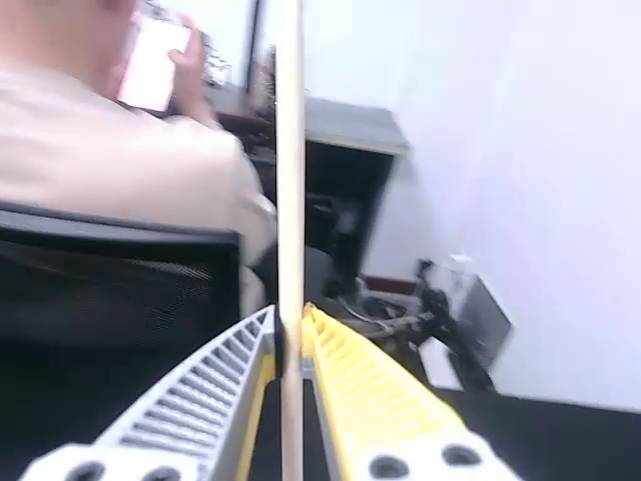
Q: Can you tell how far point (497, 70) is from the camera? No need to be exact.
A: 4 ft
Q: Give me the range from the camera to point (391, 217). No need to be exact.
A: 6 ft
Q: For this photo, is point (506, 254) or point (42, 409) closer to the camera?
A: point (42, 409)
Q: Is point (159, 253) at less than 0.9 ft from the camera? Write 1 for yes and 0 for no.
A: 0
